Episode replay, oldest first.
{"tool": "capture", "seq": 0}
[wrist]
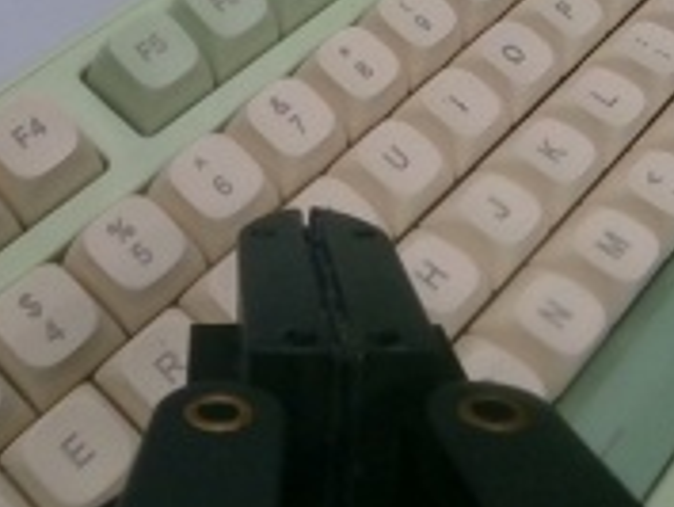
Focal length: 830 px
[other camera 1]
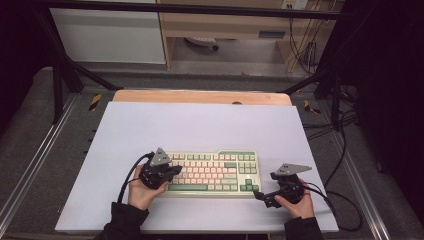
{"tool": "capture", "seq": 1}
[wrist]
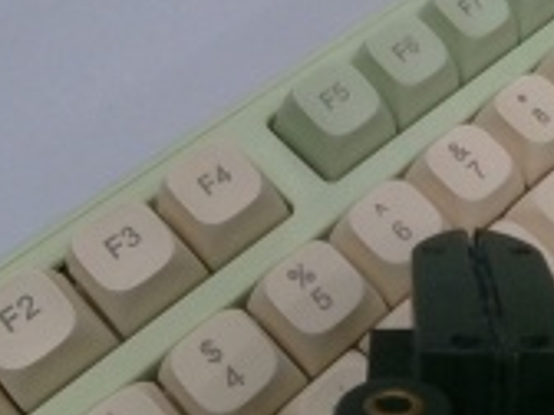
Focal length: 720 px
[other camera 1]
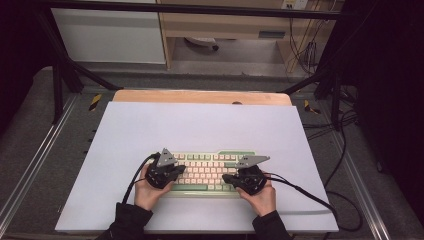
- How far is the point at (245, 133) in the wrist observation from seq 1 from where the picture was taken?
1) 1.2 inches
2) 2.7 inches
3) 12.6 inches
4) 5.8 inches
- 4)
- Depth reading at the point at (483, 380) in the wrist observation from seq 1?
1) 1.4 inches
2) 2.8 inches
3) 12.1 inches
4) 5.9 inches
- 2)
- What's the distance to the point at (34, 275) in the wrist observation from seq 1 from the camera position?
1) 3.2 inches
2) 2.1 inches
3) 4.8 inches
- 3)
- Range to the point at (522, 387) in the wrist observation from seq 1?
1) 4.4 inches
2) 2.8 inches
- 2)
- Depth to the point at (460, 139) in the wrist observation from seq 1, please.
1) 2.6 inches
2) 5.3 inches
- 2)
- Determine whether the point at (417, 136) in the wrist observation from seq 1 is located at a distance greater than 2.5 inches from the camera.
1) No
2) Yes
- 2)
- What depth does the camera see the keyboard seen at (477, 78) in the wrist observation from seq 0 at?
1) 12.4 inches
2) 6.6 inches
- 2)
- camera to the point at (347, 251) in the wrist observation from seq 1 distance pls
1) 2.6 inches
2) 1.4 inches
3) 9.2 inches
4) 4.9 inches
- 4)
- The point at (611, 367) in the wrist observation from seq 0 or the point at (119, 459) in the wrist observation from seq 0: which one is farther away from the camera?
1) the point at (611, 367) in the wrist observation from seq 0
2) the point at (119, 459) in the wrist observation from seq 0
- 1)
